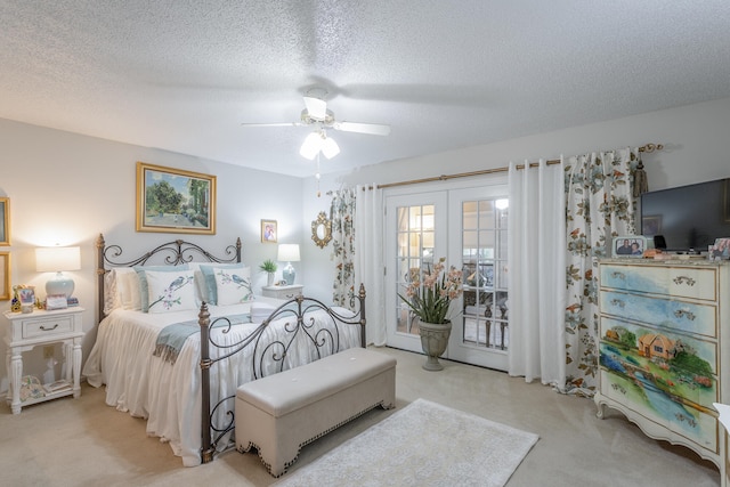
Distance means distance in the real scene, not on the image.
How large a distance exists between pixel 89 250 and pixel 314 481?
3280mm

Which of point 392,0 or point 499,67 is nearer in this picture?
point 392,0

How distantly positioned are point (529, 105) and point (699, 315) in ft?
6.13

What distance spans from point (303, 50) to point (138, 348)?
2623 mm

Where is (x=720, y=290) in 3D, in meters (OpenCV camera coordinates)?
(2.01, 0.26, 2.02)

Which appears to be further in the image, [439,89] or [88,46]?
[439,89]

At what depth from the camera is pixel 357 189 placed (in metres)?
5.02

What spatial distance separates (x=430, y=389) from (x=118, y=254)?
141 inches

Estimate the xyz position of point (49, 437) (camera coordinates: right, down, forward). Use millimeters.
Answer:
(-2259, 1389, 2549)

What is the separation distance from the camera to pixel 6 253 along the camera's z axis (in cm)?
318

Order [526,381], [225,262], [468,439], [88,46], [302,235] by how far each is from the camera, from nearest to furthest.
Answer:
[88,46] < [468,439] < [526,381] < [225,262] < [302,235]

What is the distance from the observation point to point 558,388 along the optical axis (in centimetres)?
335

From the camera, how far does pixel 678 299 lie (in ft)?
7.36

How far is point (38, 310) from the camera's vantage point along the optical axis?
3.14 metres

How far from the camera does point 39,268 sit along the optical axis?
3109 millimetres

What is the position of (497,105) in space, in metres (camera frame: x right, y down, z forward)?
(1.09, -1.13, 2.92)

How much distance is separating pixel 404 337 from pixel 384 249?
3.94 ft

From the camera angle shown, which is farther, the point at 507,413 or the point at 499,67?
the point at 507,413

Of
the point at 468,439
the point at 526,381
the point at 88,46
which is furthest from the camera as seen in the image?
the point at 526,381

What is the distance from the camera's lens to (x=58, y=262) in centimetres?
320

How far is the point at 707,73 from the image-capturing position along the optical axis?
7.85 feet

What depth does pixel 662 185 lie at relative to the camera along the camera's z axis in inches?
119

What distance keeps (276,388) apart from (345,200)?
3.30 meters
